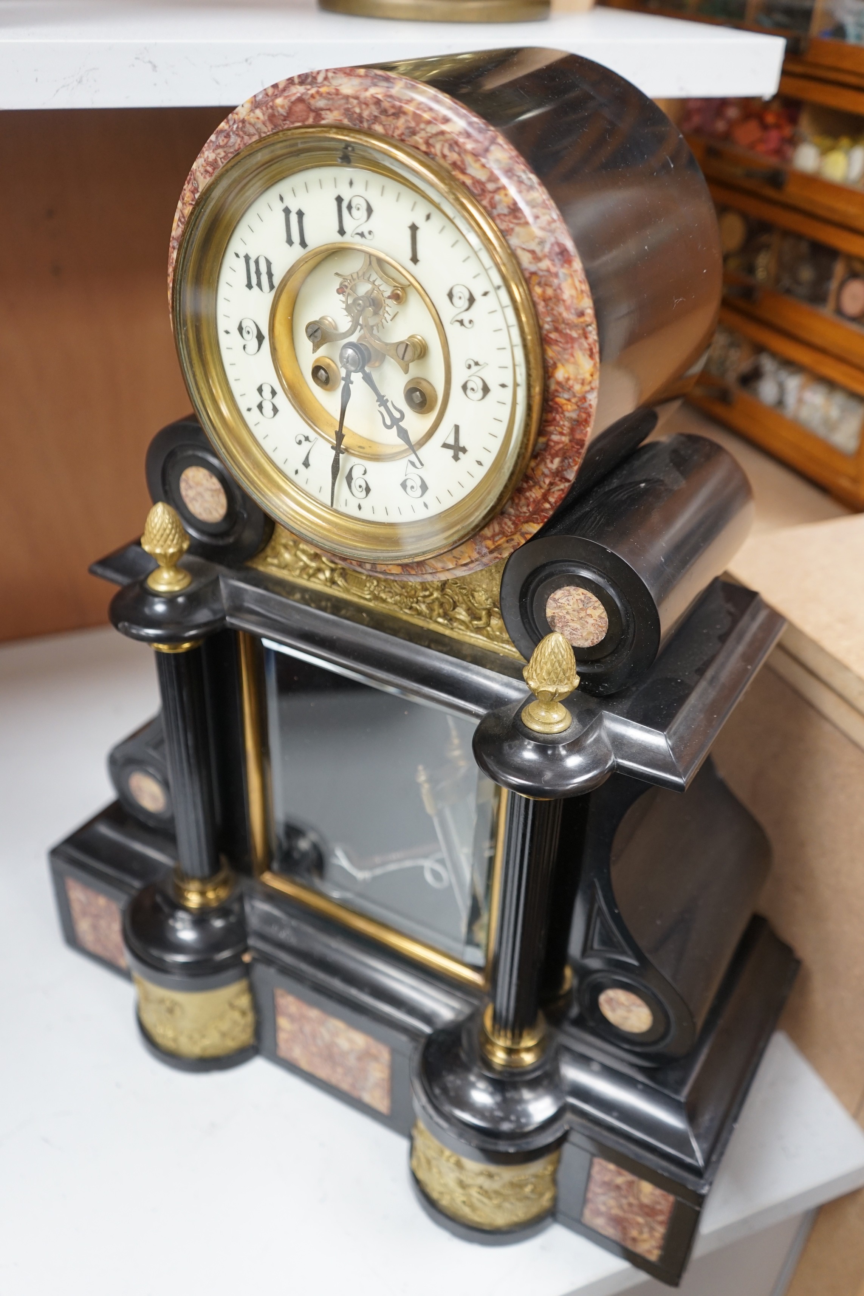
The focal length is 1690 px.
What's the overall length of the black slate clock case?
Options: 418 mm | 915 mm
418 mm
How broad is the black slate clock case?
Options: 246 mm | 369 mm
246 mm
For a 300 mm opening, is the gilt brass bezel at (215, 378) narrow enough?
Options: No | Yes
Yes
Can you tell how far the black stepped plinth base at (420, 1003) is from the camera?
Options: 633 mm | 342 mm | 185 mm
633 mm
What's the z-distance of the black slate clock case from the camera?
Options: 2563 mm | 1195 mm | 557 mm
557 mm
Depth-wise, which is further back, the black stone column at (509, 1033) or the red marble bezel at (518, 231)?
Options: the red marble bezel | the black stone column
the black stone column
